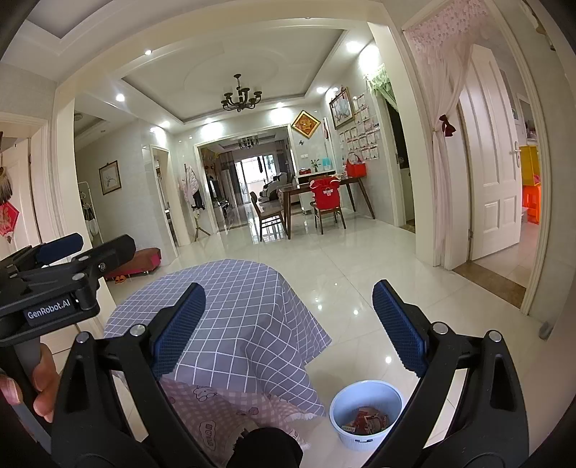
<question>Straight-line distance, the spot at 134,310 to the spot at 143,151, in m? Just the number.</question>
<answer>3.38</answer>
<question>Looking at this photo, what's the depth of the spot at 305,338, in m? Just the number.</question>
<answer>0.68</answer>
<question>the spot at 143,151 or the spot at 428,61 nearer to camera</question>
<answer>spot at 428,61</answer>
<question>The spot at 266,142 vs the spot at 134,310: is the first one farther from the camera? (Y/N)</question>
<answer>Y</answer>
